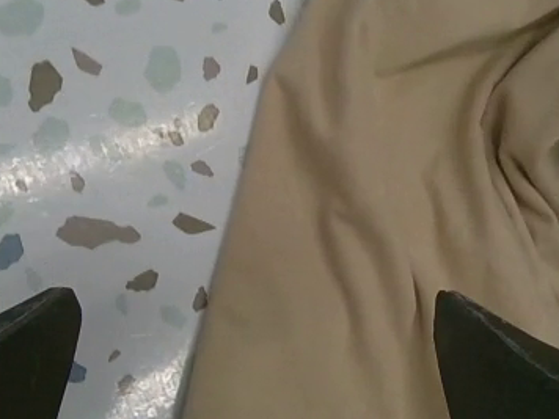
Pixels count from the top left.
- Check whether pixel 300,416 lies at a greater depth than the shirt at 435,181. True or false?
- False.
- How far is pixel 162,198 from me, looking through this camera? No need to be exact. Say it as you would aloud.
- Twenty-five centimetres.
- What distance is pixel 272,333 from the camera at? No need to be exact. Say it as you would aloud.
- Twenty-seven centimetres.
- Estimate the camera's range to pixel 346,120. No need to be exact. Say it as you would aloud.
- Twenty-seven centimetres.
- Which object, pixel 66,57 or pixel 387,220, has more distance to the camera?
- Pixel 387,220.
- I'd like the distance from the camera to pixel 300,222. No need to be exact. Say it as you would aloud.
- Twenty-seven centimetres.
